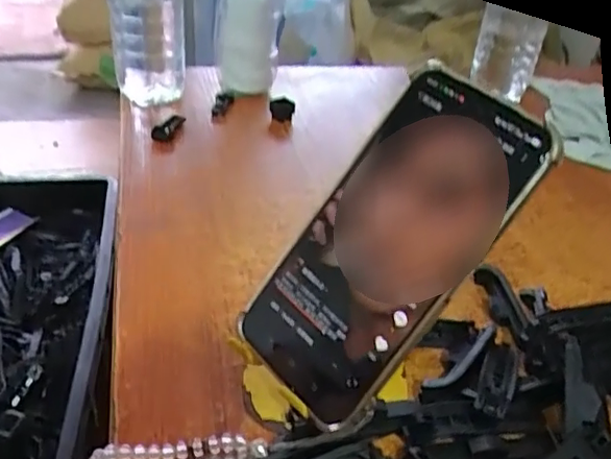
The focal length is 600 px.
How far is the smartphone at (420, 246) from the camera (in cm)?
28.2
